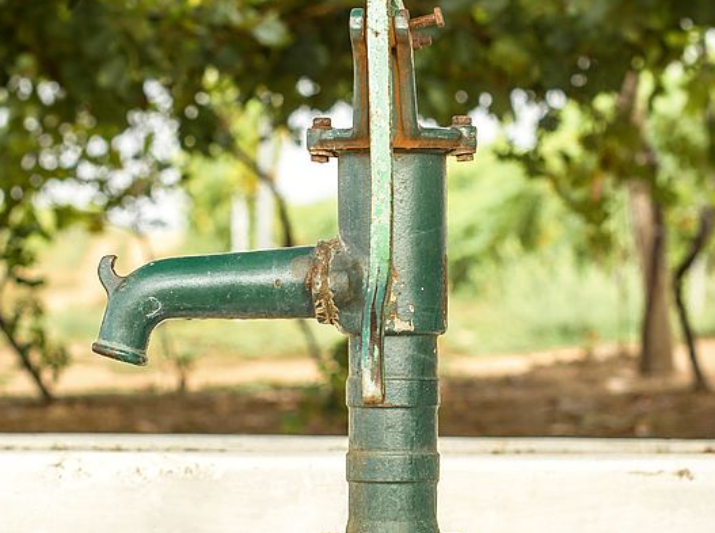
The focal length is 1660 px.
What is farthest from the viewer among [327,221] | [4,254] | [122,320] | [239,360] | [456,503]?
[327,221]

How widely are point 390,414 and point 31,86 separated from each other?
4.76 metres

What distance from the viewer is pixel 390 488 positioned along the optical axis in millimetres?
1378

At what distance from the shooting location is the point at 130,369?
11.8m

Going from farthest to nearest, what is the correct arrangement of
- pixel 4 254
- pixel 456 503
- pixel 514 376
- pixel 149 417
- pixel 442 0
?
pixel 514 376 > pixel 149 417 > pixel 4 254 > pixel 442 0 > pixel 456 503

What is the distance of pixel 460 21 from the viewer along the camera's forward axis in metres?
5.00

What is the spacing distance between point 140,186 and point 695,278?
291 inches

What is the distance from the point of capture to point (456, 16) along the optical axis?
4952 mm

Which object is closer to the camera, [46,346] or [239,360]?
[46,346]

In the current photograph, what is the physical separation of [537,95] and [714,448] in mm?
3273

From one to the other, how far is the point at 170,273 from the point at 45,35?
3.54m

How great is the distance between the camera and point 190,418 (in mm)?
6890

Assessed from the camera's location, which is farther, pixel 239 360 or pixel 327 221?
pixel 327 221

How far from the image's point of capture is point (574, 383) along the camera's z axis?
335 inches

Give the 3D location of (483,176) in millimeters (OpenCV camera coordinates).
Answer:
(1137, -807, 15078)

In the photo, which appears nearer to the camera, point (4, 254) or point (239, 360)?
point (4, 254)

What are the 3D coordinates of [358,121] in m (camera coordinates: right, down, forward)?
(0.00, -0.12, 1.38)

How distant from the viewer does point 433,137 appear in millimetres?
1378

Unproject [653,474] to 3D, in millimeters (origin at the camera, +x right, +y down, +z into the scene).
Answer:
(352, 247, 1984)

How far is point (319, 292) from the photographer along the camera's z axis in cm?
135

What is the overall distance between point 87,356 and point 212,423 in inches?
209

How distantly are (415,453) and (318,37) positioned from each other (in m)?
3.77

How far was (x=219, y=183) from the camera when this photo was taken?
13961 millimetres
